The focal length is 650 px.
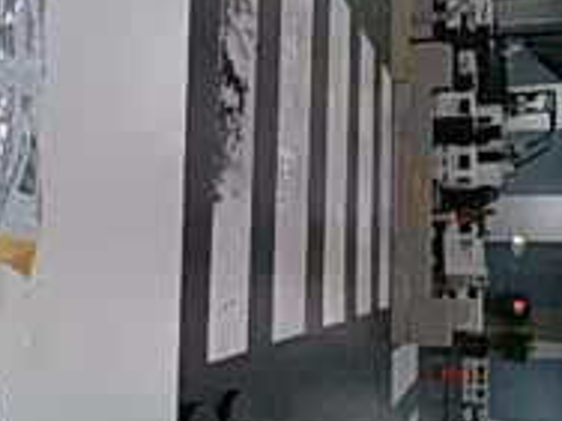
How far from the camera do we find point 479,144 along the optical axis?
9409 mm

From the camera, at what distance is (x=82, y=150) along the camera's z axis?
488 millimetres

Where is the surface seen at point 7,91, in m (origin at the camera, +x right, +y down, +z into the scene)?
(-0.139, -0.061, 0.318)

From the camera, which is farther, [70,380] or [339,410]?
[339,410]

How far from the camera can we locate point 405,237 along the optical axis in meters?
6.776

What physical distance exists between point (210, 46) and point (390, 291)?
4.361 m

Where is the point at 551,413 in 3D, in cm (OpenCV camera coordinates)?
(518.1, 392.7, 1303.2)

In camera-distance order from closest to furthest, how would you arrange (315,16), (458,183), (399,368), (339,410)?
1. (315,16)
2. (339,410)
3. (399,368)
4. (458,183)

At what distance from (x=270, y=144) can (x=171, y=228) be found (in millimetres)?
2527

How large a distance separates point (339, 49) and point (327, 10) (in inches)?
13.97

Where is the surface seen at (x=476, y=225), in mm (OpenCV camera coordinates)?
(2735, 208, 9436)

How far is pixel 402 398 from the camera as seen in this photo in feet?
23.318

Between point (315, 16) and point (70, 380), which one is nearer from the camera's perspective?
point (70, 380)

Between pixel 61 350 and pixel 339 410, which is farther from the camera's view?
pixel 339 410

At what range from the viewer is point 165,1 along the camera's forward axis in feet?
2.011

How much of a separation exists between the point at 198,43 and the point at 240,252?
900mm

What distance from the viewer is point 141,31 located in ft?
1.865

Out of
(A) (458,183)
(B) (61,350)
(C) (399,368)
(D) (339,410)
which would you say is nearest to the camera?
(B) (61,350)

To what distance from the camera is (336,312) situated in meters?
4.331

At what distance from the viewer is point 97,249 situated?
0.505 meters

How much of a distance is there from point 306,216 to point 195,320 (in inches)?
56.20

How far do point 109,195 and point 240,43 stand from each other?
2.350 metres

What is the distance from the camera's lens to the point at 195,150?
236.6 centimetres
